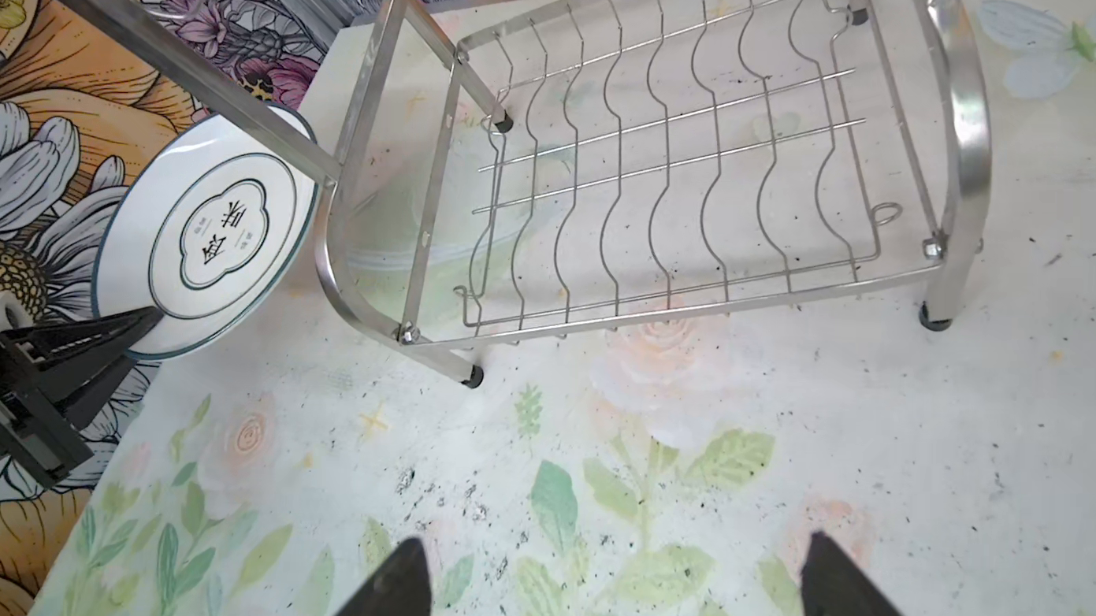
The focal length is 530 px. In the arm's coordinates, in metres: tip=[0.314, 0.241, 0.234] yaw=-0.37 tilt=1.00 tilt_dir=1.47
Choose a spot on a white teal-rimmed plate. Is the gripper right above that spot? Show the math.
White teal-rimmed plate: at (206, 233)
Spot straight below the gripper: (777, 556)
Gap right in the image ≈ -0.374 m
Gap up in the image ≈ 0.193 m
Image right, in the arm's axes = (cos(yaw), sin(yaw)) = (cos(-0.37), sin(-0.37)) = (0.932, -0.362)
Image up, in the arm's axes = (-sin(yaw), cos(yaw)) = (0.362, 0.932)
Move = gap right · image right + gap up · image up = -0.374 · (0.932, -0.362) + 0.193 · (0.362, 0.932) = (-0.279, 0.315) m
Goal = tip + move = (0.314, 0.241) + (-0.279, 0.315) = (0.035, 0.556) m
Length of the move = √((-0.279)² + 0.315²) = 0.421 m
Lined up (within 0.02 m)? 0.421 ≥ 0.02, so no
